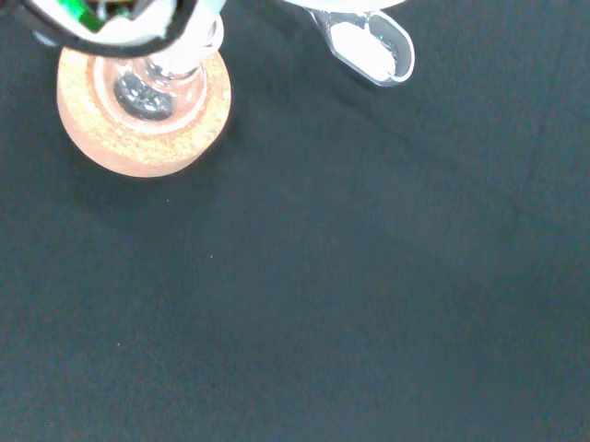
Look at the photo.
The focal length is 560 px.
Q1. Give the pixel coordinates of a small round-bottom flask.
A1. 146,94

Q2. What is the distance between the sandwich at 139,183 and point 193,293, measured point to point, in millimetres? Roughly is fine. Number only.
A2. sandwich not visible

